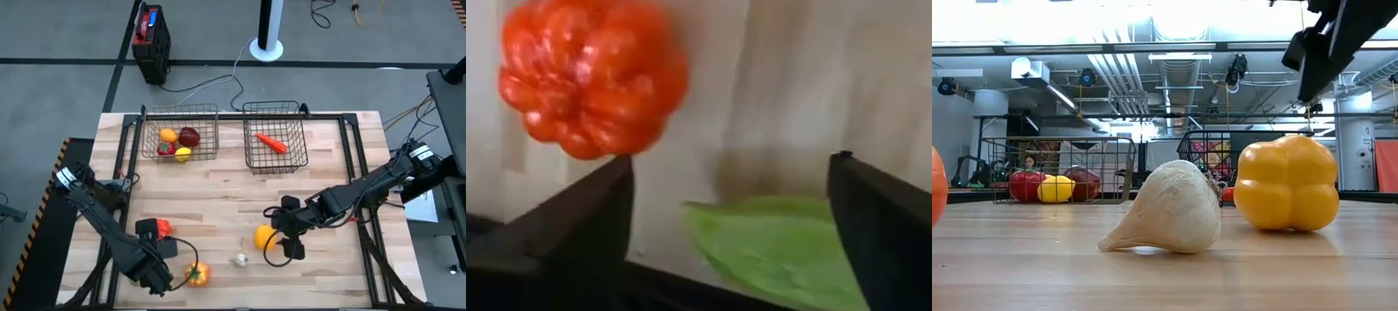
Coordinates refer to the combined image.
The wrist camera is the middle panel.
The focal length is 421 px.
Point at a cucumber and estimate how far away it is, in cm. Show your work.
Location: (775, 250)
Opposite edges: (772, 301), (784, 197)
Span in the image = √((784 - 772)² + (301 - 197)²) = 105 px
True span ≈ 4.8 cm
Distance = focal length · true span / span in the image = 421 · 4.8 / 105 = 19.2 cm
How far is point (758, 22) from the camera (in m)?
0.194
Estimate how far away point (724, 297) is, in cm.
25.3
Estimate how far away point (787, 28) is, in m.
0.192
